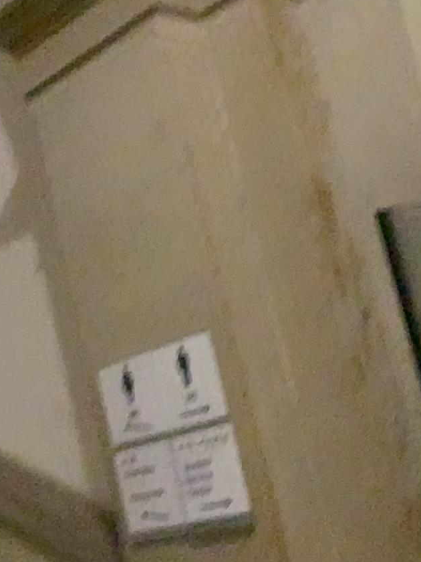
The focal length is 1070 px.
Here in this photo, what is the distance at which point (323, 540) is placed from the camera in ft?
7.92

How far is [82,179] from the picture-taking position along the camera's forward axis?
109 inches

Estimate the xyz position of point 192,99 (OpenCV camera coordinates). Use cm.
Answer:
(-4, -43, 252)

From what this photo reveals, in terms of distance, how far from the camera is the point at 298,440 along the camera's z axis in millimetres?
2435

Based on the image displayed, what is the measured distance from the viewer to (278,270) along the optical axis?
8.16 ft

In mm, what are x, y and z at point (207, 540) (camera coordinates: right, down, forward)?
(-7, 615, 2530)

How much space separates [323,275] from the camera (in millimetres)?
2463

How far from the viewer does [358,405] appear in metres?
2.42

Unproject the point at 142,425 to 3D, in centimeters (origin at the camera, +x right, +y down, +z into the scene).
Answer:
(-17, 36, 267)

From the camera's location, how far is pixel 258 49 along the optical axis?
8.35ft

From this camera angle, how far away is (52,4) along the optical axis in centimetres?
279

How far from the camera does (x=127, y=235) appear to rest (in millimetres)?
2669
